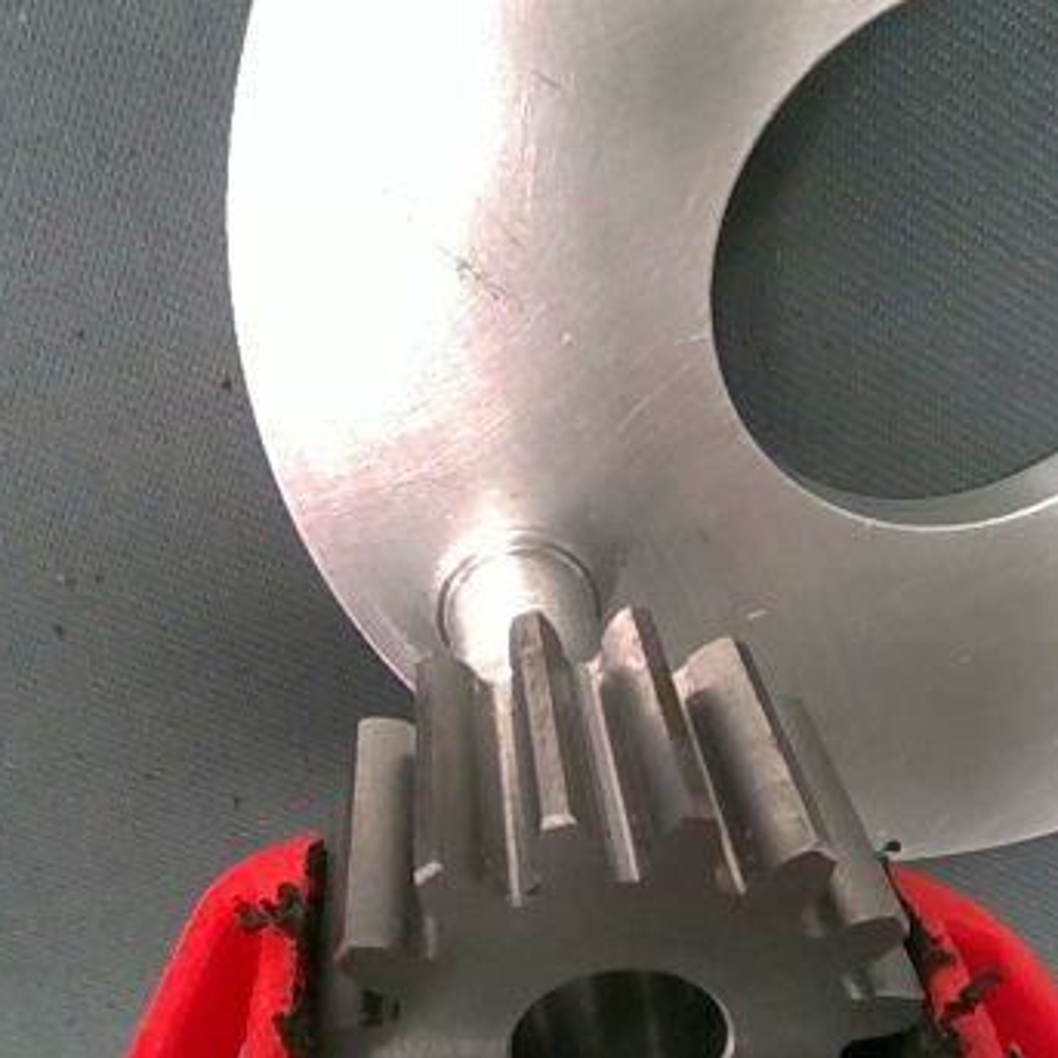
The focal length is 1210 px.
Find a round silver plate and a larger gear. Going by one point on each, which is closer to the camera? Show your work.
Round silver plate: at (522, 60), depth ≈ 10.2 cm
Larger gear: at (618, 939), depth ≈ 7.8 cm
Depths: 7.8 < 10.2
Answer: larger gear
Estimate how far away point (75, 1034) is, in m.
0.161
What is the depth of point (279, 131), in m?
0.104
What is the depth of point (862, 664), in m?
0.132
